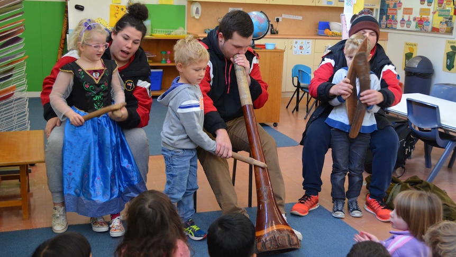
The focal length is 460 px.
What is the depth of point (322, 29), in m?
7.51
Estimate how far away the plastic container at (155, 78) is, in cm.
657.8
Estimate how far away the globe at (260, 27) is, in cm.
452.3
